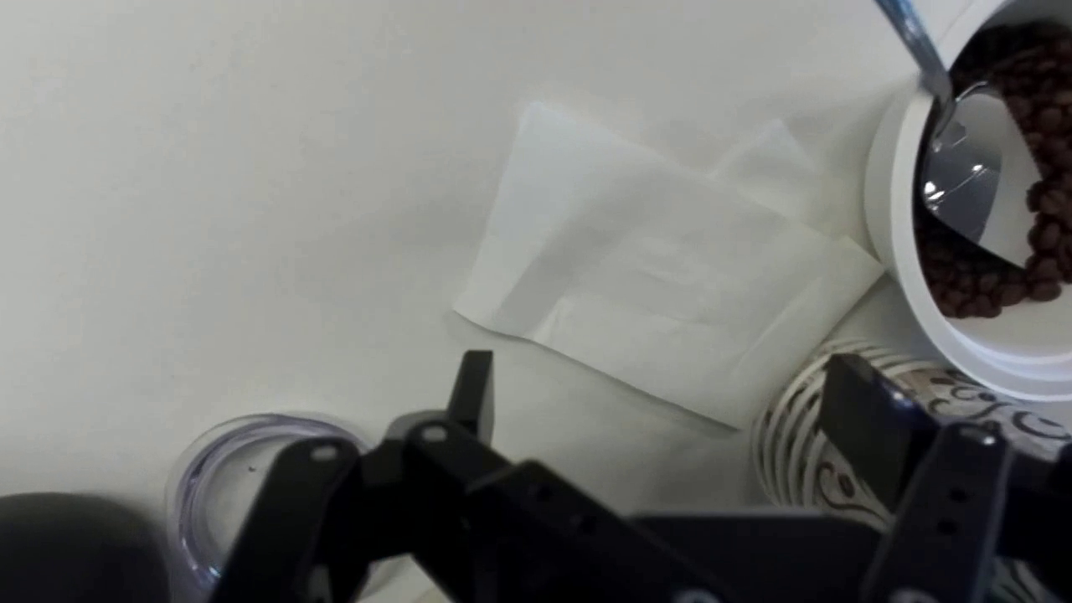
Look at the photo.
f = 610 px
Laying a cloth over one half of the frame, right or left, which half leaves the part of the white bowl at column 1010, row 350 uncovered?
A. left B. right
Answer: A.
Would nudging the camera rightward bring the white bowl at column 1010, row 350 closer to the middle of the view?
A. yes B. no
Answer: A.
